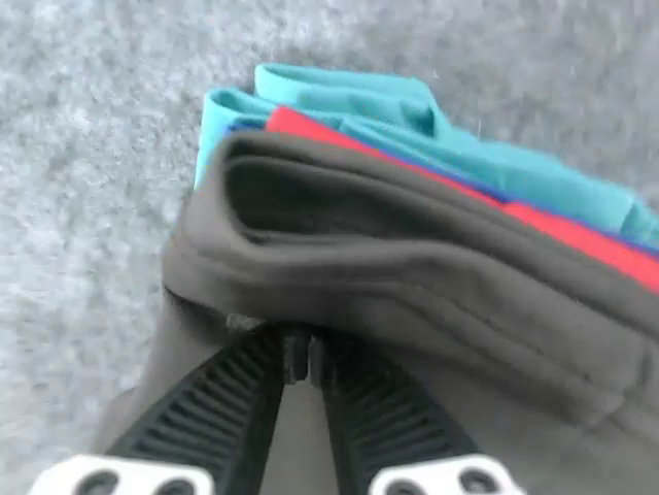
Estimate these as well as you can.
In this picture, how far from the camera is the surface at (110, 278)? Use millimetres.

152 mm

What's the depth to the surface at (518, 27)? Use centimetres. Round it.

14 cm

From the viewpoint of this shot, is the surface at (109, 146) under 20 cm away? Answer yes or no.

Yes

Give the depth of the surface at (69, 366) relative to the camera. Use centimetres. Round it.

16 cm

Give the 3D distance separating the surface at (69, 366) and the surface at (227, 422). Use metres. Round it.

0.10 m

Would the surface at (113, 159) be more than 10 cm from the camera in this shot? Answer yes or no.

Yes

